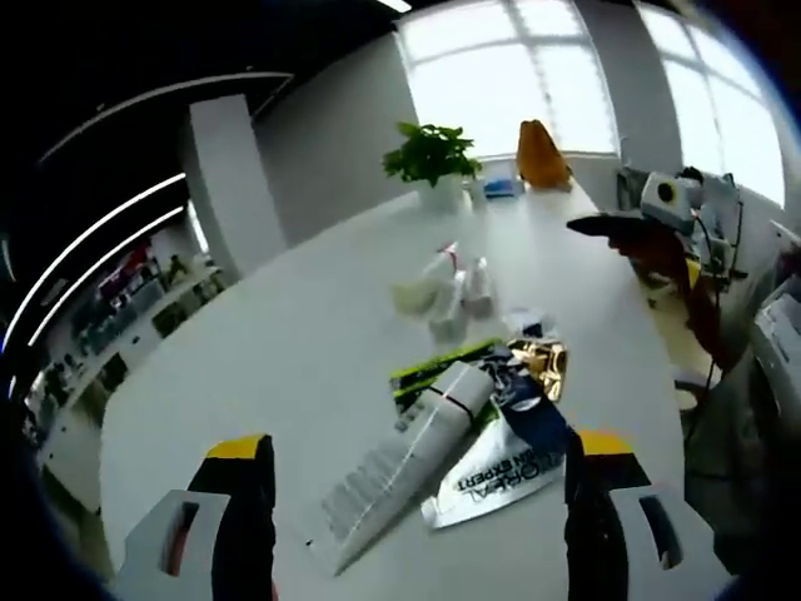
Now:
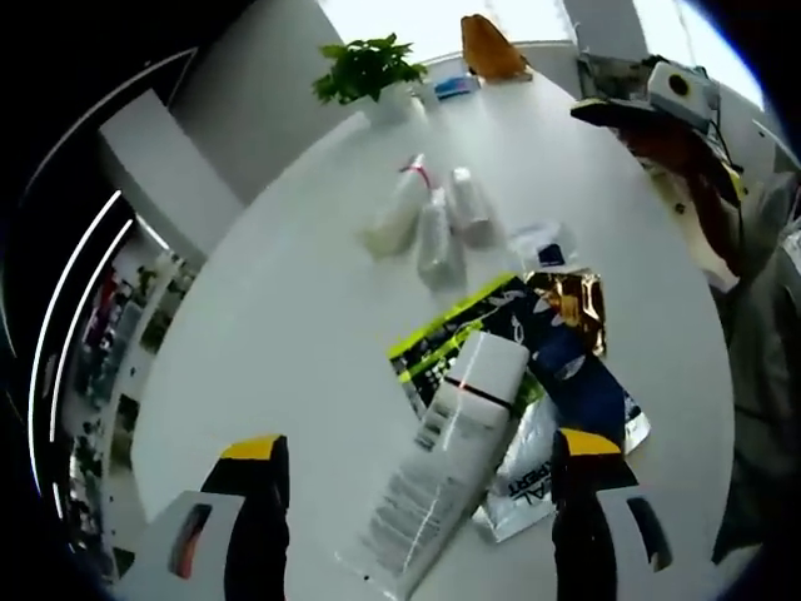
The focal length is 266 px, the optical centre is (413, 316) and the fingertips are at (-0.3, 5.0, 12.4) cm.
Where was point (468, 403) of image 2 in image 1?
[444, 406]
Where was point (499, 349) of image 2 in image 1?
[477, 376]
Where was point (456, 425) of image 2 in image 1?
[429, 417]
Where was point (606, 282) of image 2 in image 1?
[572, 354]
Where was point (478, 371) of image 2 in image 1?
[459, 387]
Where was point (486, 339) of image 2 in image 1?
[470, 369]
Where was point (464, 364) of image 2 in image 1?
[450, 382]
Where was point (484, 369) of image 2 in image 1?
[463, 387]
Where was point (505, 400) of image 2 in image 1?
[471, 411]
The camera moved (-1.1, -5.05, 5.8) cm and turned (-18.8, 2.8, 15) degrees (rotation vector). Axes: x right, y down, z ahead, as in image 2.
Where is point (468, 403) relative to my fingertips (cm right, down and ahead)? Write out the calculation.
In image 1: (444, 406)
Lens distortion: small
With the camera's turn undone = (444, 406) rotated by (18.8, -2.8, -15) degrees = (440, 308)
Disparity in y = 308 - 403 = -95 px
Pixels from centre = 308 - 316 = -8 px
Depth = (focal length * move down - pixels from centre * move ahead) / disparity = (266 * (-5.05) - (-8) * 5.8) / (-95) = (-1343.3 - (-46.4)) / (-95) = -1296.9 / (-95) = 13.7 cm
Right of the camera ≈ 2.9 cm
Down from the camera ≈ 4.7 cm
Offset = (right, down, depth) - fingertips = (2.9, 4.7, 13.7) - (-0.3, 5.0, 12.4) = (3.2, -0.3, 1.3) cm
Would closing now pinch that exact spot? maybe
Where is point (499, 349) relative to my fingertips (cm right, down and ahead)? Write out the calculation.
In image 1: (477, 376)
Lens distortion: small
With the camera's turn undone = (477, 376) rotated by (18.8, -2.8, -15) degrees = (465, 272)
Disparity in y = 272 - 349 = -77 px
Pixels from centre = 272 - 316 = -44 px
Depth = (focal length * move down - pixels from centre * move ahead) / disparity = (266 * (-5.05) - (-44) * 5.8) / (-77) = (-1343.3 - (-255.2)) / (-77) = -1088.1 / (-77) = 14.1 cm
Right of the camera ≈ 4.7 cm
Down from the camera ≈ 1.8 cm
Offset = (right, down, depth) - fingertips = (4.7, 1.8, 14.1) - (-0.3, 5.0, 12.4) = (5.0, -3.2, 1.7) cm
Would closing now pinch that exact spot? no
